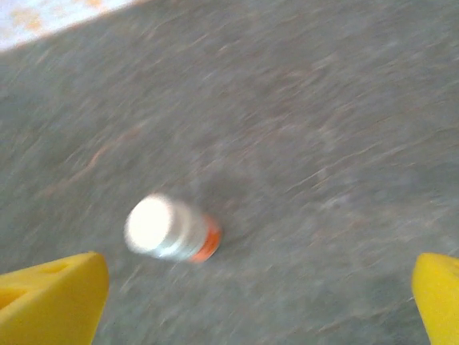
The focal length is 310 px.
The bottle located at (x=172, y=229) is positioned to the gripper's left.
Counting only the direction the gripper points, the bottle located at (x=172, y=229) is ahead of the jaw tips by 117 mm.
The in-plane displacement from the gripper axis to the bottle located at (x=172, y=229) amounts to 66 mm to the left and 84 mm down.
